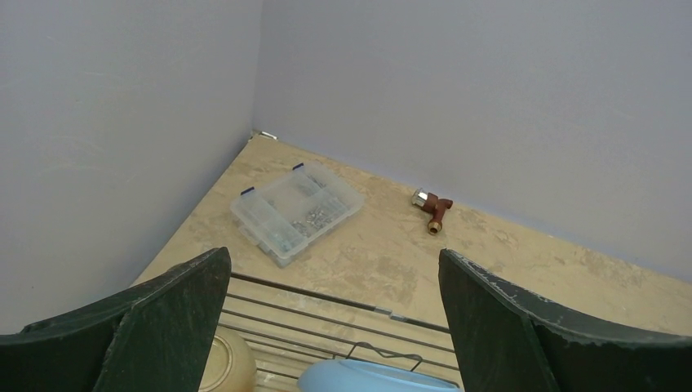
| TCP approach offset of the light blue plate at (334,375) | 0.8 centimetres. |
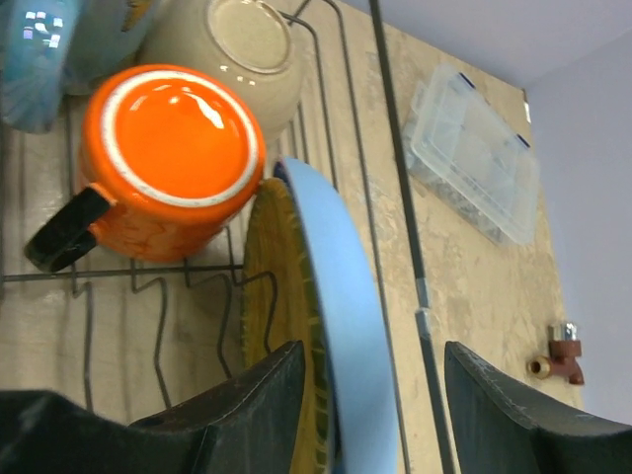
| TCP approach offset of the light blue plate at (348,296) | 1.7 centimetres. |
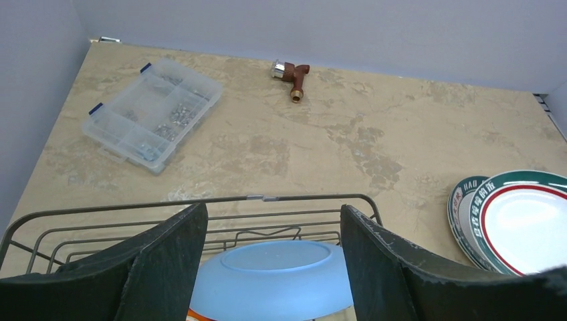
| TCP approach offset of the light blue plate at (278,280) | 0.8 centimetres. |
